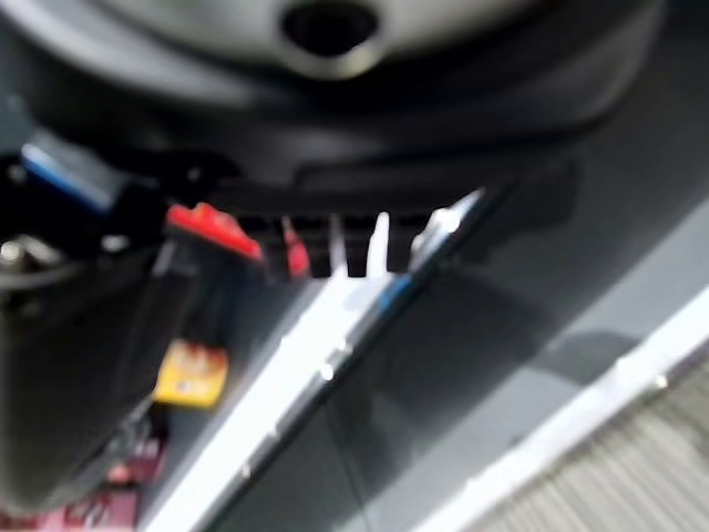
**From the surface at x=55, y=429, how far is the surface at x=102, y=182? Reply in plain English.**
A straight line from the surface at x=55, y=429 to the surface at x=102, y=182 would be 6.4 centimeters long.

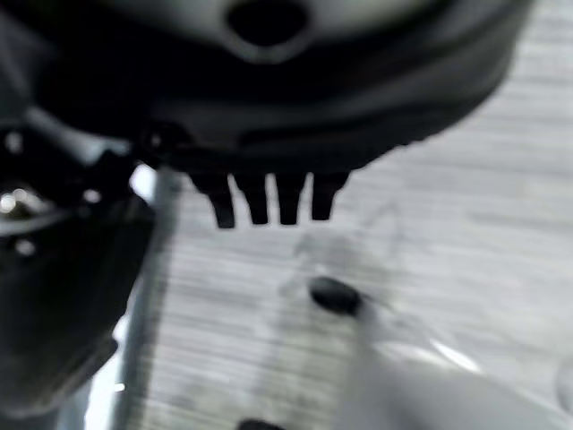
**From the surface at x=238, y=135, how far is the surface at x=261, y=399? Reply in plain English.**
A straight line from the surface at x=238, y=135 to the surface at x=261, y=399 would be 63.9 centimeters long.

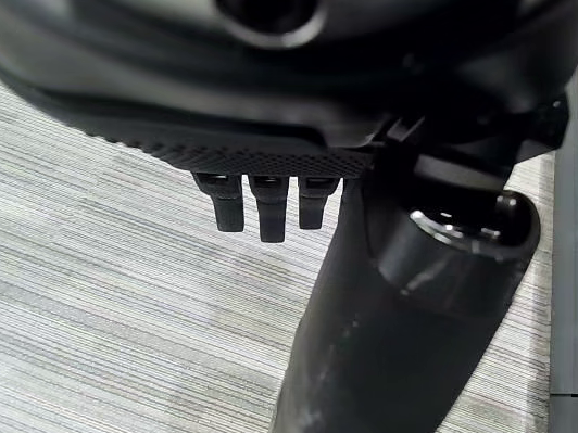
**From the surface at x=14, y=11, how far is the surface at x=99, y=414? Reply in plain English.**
A straight line from the surface at x=14, y=11 to the surface at x=99, y=414 would be 62.6 centimeters long.

